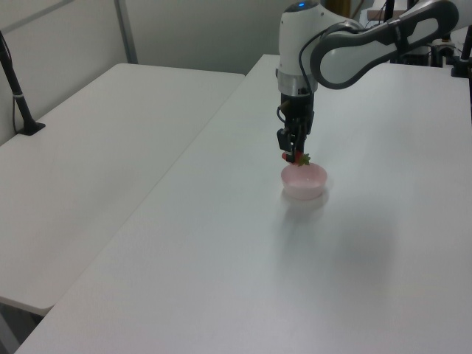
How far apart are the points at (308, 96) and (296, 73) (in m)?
0.068
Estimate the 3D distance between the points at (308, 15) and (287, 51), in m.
0.080
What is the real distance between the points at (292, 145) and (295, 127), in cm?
4.3
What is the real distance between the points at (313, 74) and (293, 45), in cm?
7.9
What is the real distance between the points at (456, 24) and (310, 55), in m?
0.269
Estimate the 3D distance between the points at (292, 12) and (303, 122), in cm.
25.8
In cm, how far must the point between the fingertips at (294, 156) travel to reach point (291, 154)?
3.7
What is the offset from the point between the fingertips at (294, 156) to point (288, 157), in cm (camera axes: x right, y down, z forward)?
-1.8, 0.3, -3.5
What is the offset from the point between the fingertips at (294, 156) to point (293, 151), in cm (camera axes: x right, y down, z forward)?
-0.9, -1.0, -4.2
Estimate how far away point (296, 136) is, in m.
1.027
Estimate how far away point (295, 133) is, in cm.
102.7
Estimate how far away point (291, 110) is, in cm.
98.6
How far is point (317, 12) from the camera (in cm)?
87.1
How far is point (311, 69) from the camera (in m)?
0.930
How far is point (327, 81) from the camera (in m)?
0.839
